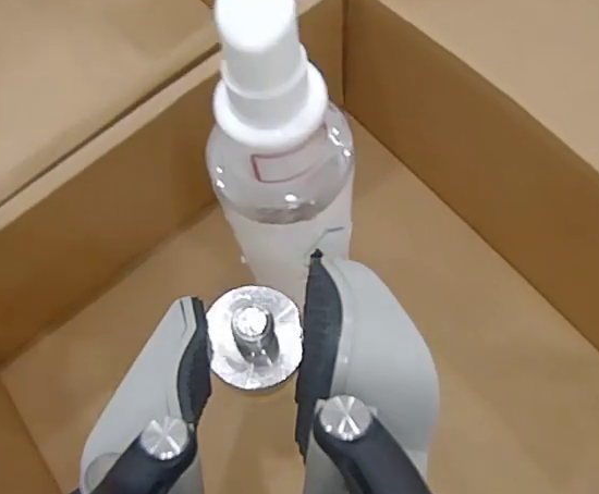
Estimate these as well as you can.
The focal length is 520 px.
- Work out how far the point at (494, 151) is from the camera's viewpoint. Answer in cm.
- 19.1 cm
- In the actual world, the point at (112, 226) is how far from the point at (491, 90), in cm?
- 14.9 cm
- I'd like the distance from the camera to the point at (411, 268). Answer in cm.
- 22.3 cm
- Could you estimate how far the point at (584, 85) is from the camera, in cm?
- 18.4 cm
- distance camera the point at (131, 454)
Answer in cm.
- 8.0 cm
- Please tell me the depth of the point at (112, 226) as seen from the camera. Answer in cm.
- 20.8 cm
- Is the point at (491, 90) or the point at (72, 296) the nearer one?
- the point at (491, 90)
